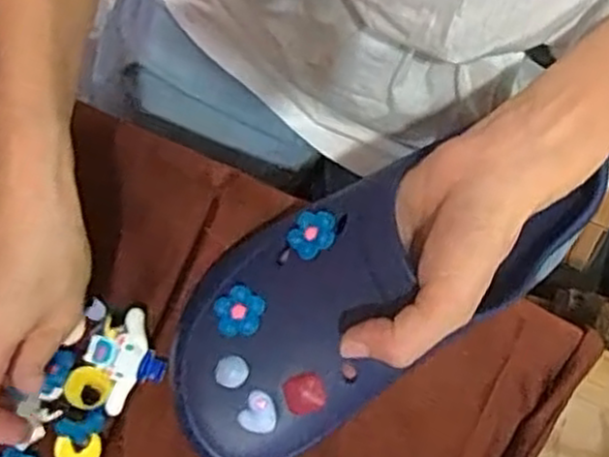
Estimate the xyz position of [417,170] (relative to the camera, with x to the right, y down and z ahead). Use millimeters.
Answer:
(54, -28, 352)

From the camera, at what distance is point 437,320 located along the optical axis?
30.5 centimetres

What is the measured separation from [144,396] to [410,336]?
7.23 inches

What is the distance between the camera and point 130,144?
1.476 feet

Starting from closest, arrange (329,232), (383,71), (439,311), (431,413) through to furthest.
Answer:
(439,311) < (329,232) < (431,413) < (383,71)

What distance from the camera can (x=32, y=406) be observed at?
1.395 feet

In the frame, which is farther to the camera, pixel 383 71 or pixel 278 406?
pixel 383 71

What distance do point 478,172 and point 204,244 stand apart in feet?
0.584

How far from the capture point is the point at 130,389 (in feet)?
1.404

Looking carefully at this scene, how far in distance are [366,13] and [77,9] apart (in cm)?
14.3

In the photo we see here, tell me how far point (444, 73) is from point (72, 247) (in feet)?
0.786

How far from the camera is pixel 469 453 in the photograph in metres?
0.416

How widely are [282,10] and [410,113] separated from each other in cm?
10.6

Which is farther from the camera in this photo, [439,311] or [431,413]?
[431,413]

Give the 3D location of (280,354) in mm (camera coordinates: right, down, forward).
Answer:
(-11, 61, 365)

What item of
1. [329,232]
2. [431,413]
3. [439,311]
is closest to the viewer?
[439,311]

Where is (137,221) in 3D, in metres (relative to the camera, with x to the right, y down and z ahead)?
(-0.097, -0.005, 0.446)

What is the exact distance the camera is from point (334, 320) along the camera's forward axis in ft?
1.179

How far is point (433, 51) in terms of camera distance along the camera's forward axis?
1.175 ft

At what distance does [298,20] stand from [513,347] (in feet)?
0.795

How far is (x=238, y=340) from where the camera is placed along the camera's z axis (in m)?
0.372

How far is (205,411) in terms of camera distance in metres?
0.370
